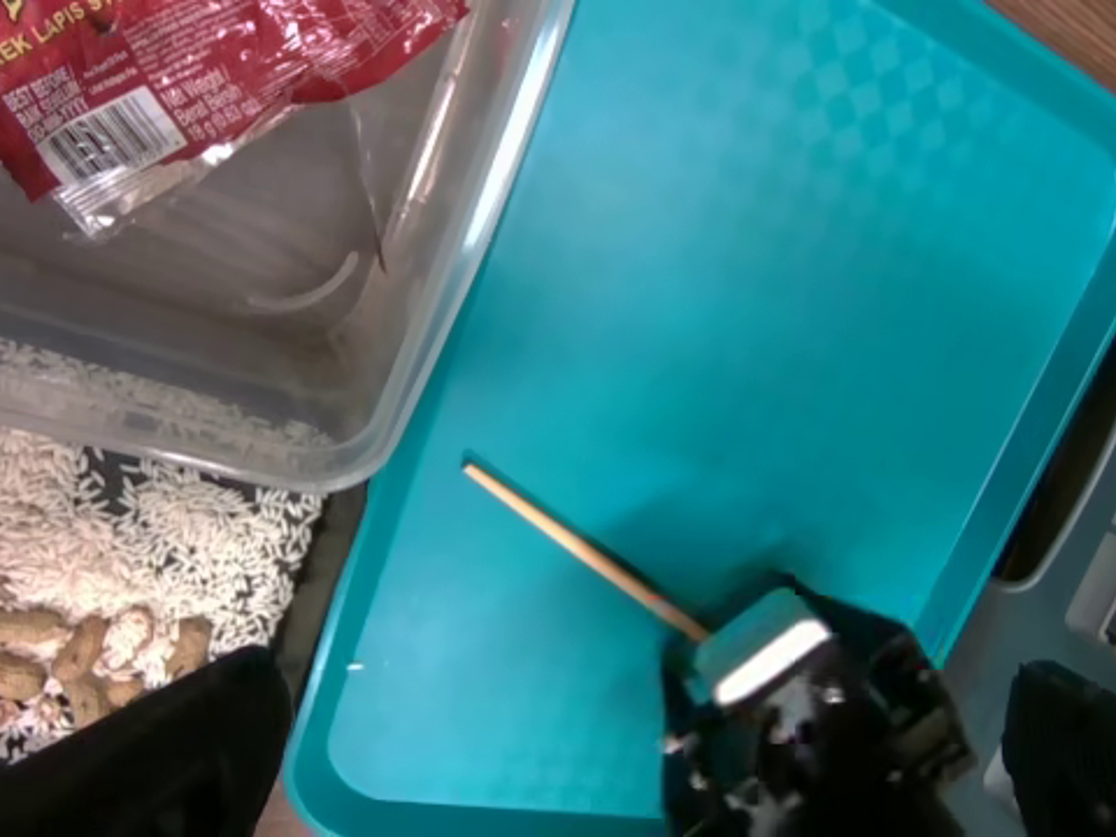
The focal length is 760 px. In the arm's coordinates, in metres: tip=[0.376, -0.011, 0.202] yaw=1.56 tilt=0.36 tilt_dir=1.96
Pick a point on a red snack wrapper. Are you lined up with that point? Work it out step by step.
Red snack wrapper: at (136, 94)
Going straight down, the gripper lands at: (466, 345)
Error right in the picture: about -0.086 m
Error up in the picture: about 0.081 m
Picture right, in the arm's axes = (cos(yaw), sin(yaw)) = (cos(1.56), sin(1.56)) = (0.011, 1.000)
Picture up, in the arm's axes = (-sin(yaw), cos(yaw)) = (-1.000, 0.011)
Move = error right * picture right + error up * picture up = -0.086 * (0.011, 1.000) + 0.081 * (-1.000, 0.011) = (-0.082, -0.085) m
New position = tip + move = (0.376, -0.011) + (-0.082, -0.085) = (0.294, -0.096) m
Distance to move = sqrt((-0.082)^2 + (-0.085)^2) = 0.118 m
Lined up (within 0.02 m)? 0.118 >= 0.02, so no
